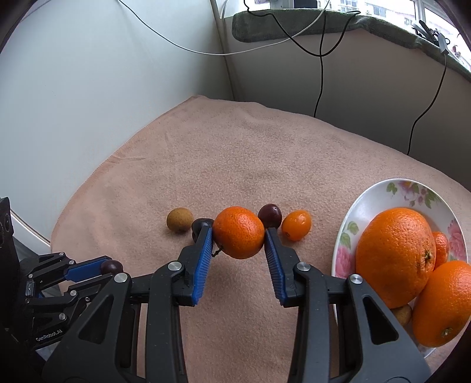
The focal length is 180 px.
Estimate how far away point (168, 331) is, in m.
0.042
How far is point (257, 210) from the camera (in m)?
0.175
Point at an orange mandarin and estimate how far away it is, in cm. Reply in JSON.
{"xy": [238, 232], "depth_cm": 10.7}
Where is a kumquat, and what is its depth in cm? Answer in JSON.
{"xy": [296, 225], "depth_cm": 13.9}
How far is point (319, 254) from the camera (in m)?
0.135
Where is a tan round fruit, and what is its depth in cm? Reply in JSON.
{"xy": [180, 219], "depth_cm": 16.5}
